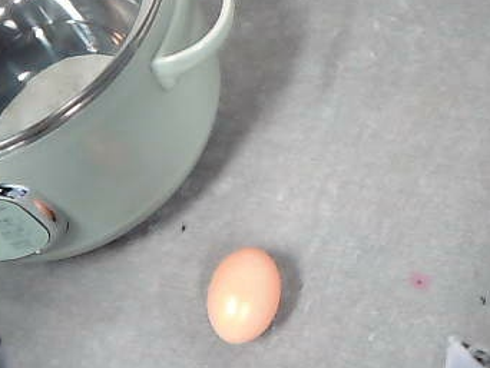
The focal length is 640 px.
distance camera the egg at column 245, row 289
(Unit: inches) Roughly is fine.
15 inches.

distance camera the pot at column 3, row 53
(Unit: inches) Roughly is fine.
18 inches.

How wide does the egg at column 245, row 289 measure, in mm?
42 millimeters.

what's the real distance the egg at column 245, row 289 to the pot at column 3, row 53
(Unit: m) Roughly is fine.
0.26 meters.

